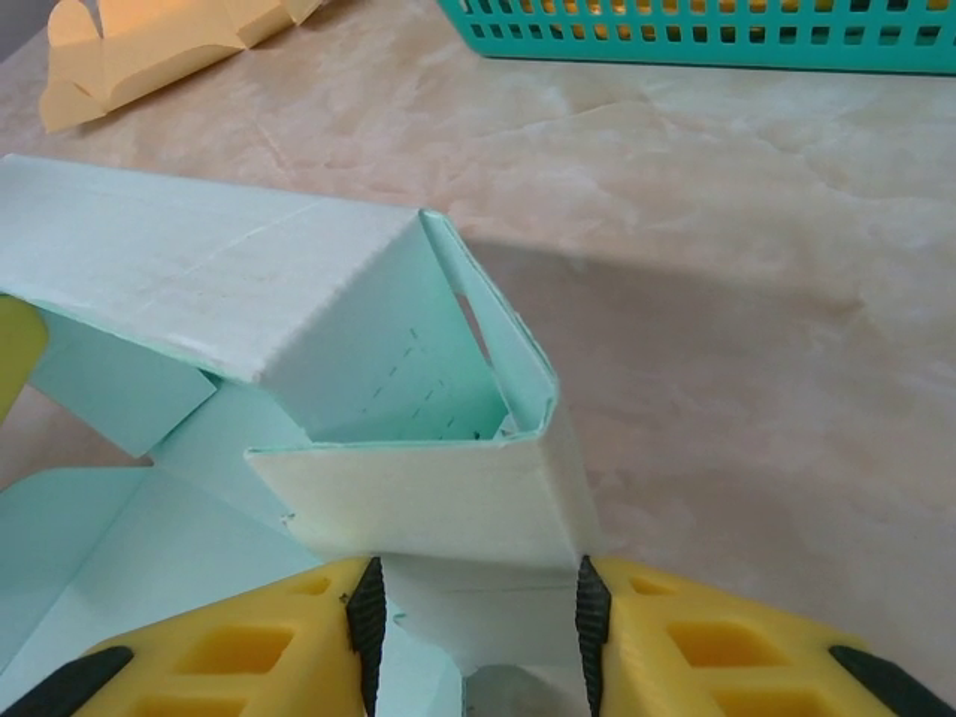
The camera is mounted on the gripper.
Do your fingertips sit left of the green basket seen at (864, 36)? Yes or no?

Yes

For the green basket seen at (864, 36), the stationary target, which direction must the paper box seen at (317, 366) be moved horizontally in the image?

Right

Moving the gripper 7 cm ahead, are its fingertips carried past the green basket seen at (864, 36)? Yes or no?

No

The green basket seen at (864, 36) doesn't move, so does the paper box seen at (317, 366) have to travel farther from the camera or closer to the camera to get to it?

Farther

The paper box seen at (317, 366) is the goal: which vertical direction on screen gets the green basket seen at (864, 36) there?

Down

